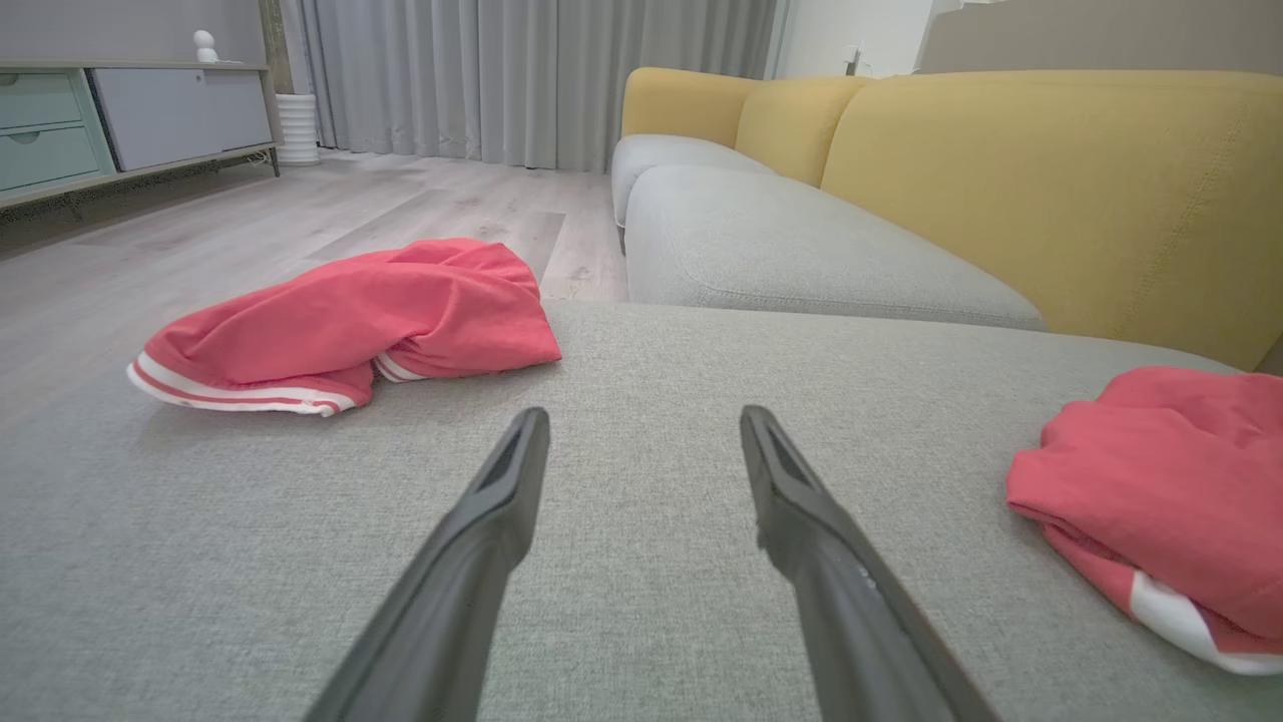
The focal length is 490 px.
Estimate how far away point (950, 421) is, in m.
0.293
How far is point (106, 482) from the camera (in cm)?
20.4
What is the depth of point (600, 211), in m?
2.429
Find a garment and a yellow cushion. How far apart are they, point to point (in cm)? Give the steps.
Garment: pixel (425, 309), depth ≈ 25.6 cm
Yellow cushion: pixel (1089, 178), depth ≈ 68.7 cm
Difference in the image plane ≈ 81.0 cm
Depth difference = 68.7 − 25.6 = 43.1 cm
Total distance = √(difference in the image plane² + depth difference²) = √(81.0² + 43.1²) = 91.8 cm
